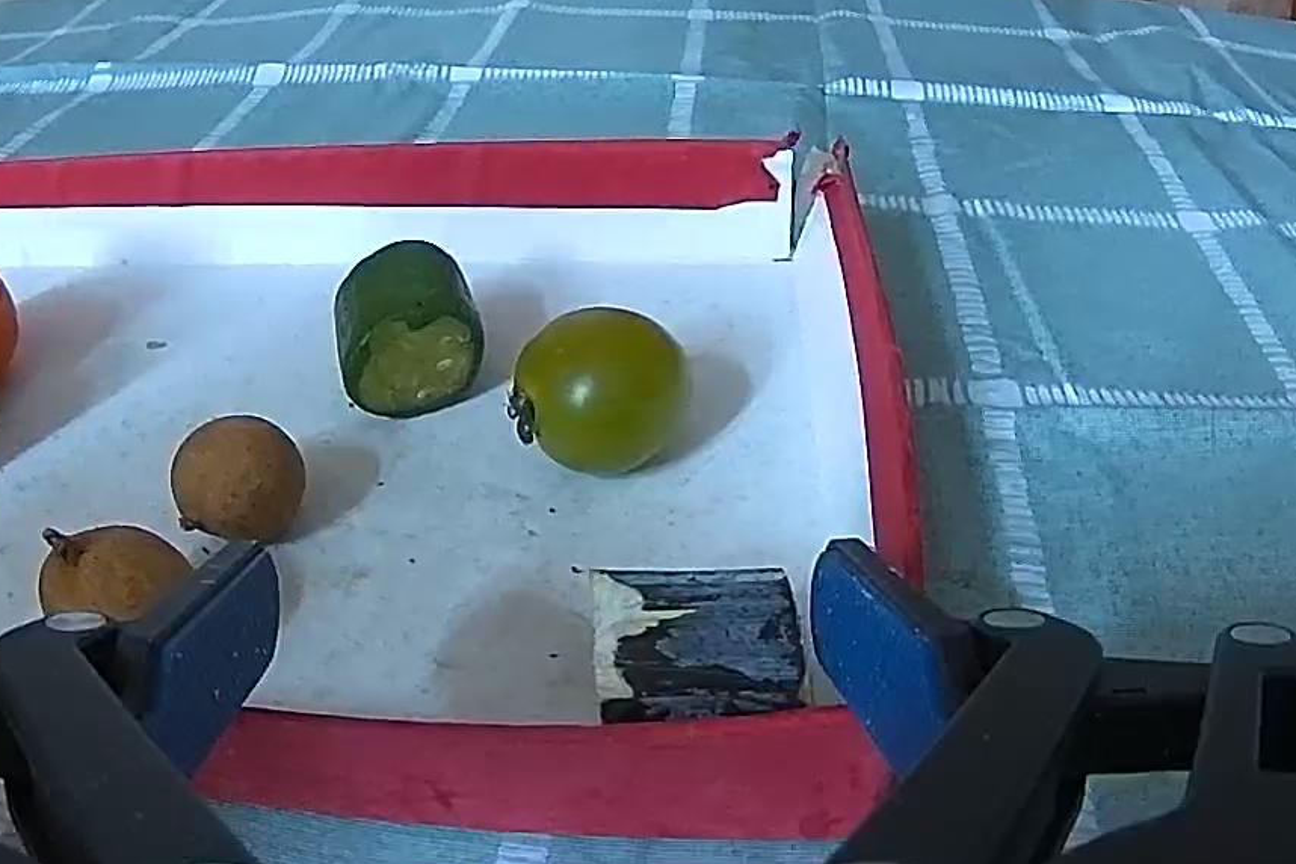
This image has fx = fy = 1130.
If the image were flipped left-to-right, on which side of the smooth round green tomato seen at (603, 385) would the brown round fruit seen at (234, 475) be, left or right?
right
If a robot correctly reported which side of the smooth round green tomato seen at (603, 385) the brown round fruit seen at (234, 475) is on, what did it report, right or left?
left
